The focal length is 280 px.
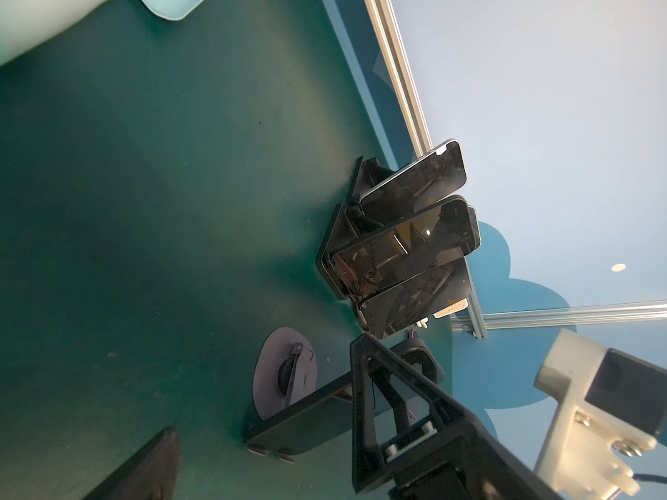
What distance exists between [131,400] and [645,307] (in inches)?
44.46

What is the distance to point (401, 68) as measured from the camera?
1.564 ft

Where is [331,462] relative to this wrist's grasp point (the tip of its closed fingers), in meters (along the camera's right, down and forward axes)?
(0.003, 0.146, 0.184)

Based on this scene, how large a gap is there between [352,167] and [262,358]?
307 millimetres

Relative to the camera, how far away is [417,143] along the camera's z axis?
0.544m

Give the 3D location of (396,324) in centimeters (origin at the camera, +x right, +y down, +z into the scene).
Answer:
(8.3, 9.6, 37.3)

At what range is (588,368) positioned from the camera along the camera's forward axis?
0.454 ft

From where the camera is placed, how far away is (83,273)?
0.446 feet

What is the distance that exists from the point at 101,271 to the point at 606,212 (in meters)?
0.864

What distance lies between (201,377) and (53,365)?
3.03 inches

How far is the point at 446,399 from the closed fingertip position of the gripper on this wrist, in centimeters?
6.3

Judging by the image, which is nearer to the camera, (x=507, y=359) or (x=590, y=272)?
(x=590, y=272)

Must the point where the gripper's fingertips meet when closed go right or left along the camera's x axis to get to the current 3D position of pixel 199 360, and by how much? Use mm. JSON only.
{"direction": "left", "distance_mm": 85}

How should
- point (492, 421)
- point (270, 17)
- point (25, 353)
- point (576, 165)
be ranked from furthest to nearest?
point (492, 421), point (576, 165), point (270, 17), point (25, 353)

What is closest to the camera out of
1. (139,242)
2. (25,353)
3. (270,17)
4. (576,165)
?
(25,353)

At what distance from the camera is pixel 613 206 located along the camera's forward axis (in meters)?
0.623

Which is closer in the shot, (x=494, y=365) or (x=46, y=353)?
(x=46, y=353)

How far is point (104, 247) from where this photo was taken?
5.76 inches

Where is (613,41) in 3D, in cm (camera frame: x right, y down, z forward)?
(41.1, -28.5, 45.9)

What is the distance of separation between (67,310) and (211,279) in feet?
0.267

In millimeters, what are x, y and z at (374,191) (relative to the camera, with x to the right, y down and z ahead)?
(53, -70, 384)

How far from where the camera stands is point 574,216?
0.655m

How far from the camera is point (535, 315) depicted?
882 mm

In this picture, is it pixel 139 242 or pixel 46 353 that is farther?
pixel 139 242

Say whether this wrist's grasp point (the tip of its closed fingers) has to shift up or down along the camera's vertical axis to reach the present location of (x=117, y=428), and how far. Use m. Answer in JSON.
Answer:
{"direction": "down", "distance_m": 0.028}

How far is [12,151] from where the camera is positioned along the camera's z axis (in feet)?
0.407

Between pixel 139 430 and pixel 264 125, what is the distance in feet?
0.820
